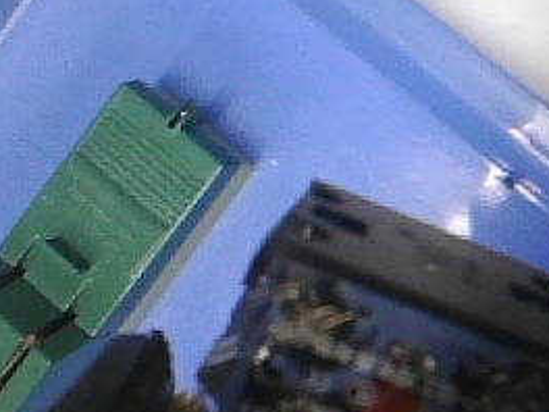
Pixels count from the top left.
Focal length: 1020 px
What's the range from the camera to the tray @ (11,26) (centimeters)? 35.5
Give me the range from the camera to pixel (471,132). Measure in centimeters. 30.1
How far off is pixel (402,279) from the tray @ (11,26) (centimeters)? 27.6
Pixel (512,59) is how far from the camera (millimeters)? 308
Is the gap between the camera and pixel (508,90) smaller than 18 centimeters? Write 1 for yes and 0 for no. 0
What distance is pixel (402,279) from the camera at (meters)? 0.108
